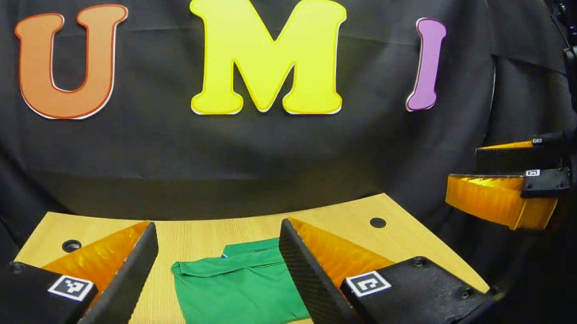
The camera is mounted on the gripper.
Question: How far is the wooden desk located at [200, 230] located from point [284, 214]? A rough figure will do.
Answer: About 23cm apart.

Question: Okay, how far behind point [376, 277] does the wooden desk located at [200, 230] sit? A rough figure will do.
Answer: Estimated 51cm.

Question: Please determine whether point [414, 78] is closer to the camera than point [412, 157].
Answer: Yes

Question: Pick the farther one: point [299, 140] or point [284, 214].
Answer: Point [284, 214] is further.

Question: Give me the depth of point [204, 208]. A rough figure will do.
Answer: Estimated at 60cm.

Question: Find the depth of point [392, 7]. A rough figure will do.
Answer: Somewhere near 53cm.

